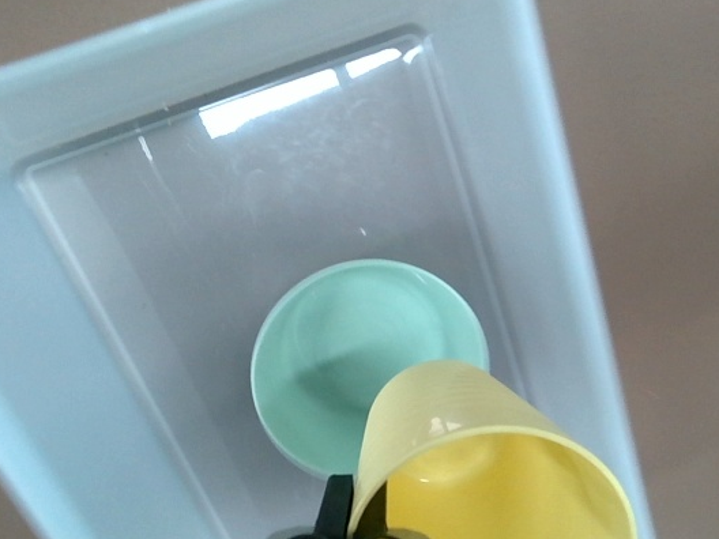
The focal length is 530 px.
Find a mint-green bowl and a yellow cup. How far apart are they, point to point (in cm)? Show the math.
Mint-green bowl: at (345, 355), depth ≈ 31.1 cm
Yellow cup: at (494, 479), depth ≈ 20.7 cm
Gap in the image plane ≈ 7.8 cm
Depth gap = 31.1 - 20.7 = 10.4 cm
Straight-line distance = √(gap in the image plane² + depth gap²) = √(7.8² + 10.4²) = 13.0 cm
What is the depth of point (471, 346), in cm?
31.1
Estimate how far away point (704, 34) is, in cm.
29.1
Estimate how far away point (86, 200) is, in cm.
26.6
